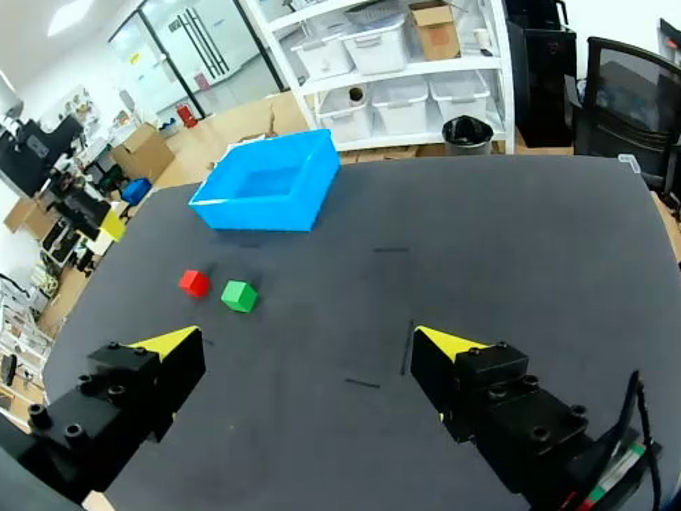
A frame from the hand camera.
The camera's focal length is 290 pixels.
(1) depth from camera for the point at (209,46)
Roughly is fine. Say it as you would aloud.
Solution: Two hundred seventy-two centimetres
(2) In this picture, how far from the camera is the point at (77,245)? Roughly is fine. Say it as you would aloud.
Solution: Two hundred nineteen centimetres
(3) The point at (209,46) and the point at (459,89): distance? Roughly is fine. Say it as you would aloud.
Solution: Three hundred twenty-five centimetres
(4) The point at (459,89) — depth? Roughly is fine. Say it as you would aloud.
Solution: One hundred twenty-eight centimetres
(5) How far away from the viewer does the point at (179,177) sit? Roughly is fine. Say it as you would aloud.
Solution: Two hundred forty-nine centimetres
